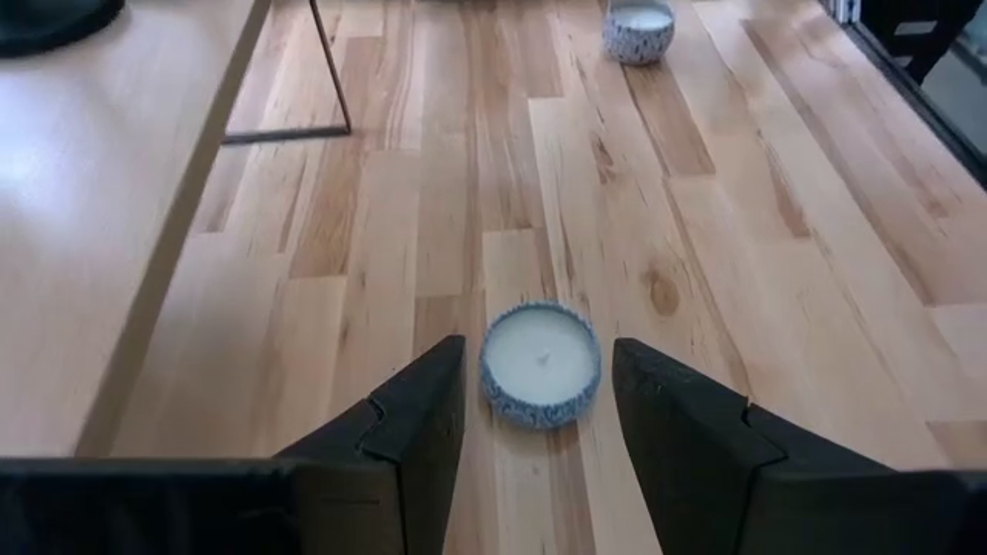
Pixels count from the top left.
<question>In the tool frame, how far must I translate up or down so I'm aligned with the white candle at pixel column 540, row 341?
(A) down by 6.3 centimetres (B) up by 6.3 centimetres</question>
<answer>(A)</answer>
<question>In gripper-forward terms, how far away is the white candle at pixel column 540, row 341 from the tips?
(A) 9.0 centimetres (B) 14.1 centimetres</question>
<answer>(B)</answer>
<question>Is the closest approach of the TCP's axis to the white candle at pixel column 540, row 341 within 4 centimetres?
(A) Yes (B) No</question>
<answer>(B)</answer>
